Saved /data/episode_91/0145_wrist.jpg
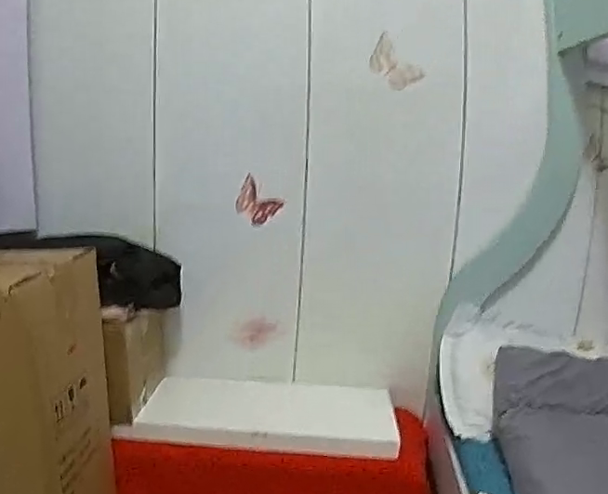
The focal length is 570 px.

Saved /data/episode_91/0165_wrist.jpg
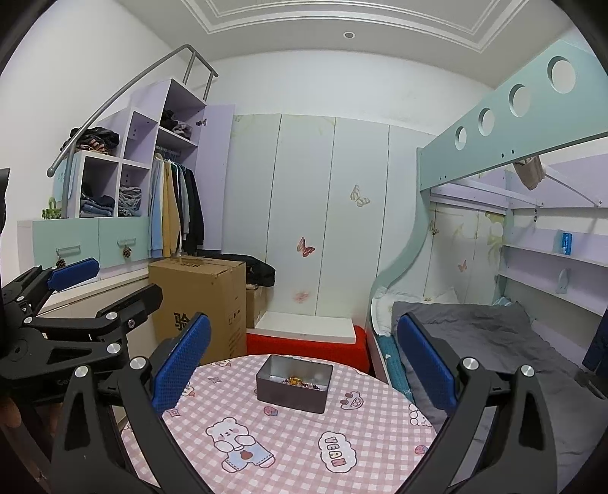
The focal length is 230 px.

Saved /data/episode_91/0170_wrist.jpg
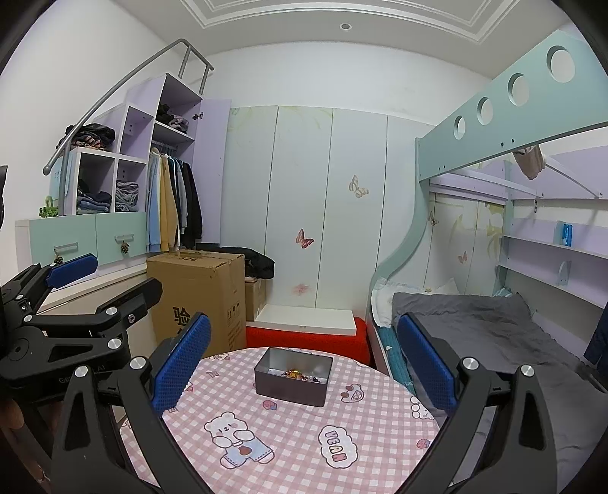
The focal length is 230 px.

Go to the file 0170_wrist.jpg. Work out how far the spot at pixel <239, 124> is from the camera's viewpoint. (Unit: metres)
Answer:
Approx. 1.5 metres
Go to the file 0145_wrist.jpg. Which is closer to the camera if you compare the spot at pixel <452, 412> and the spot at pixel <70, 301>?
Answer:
The spot at pixel <70, 301>
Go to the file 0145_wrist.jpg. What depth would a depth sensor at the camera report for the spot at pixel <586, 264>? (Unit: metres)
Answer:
Approx. 1.4 metres
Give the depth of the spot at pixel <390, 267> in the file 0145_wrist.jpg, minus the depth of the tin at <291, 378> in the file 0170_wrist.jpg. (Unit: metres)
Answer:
1.1 metres
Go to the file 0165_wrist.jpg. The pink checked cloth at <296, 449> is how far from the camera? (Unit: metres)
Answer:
Approx. 0.3 metres
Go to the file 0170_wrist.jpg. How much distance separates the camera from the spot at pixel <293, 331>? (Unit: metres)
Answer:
Approx. 1.4 metres
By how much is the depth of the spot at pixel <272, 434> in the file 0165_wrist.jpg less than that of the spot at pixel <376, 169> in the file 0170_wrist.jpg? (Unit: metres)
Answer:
1.2 metres
